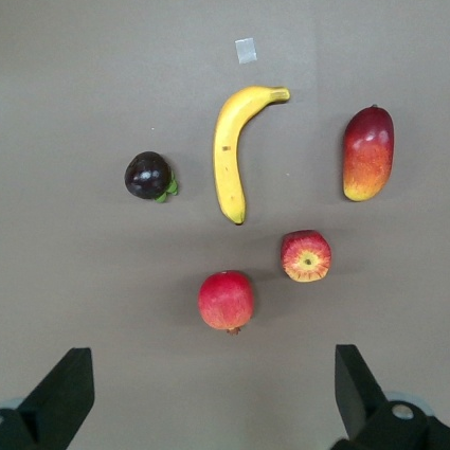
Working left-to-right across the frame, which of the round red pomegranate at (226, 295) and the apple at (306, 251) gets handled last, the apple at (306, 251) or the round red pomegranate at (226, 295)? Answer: the apple
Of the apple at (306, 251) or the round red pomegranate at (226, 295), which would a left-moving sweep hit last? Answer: the round red pomegranate
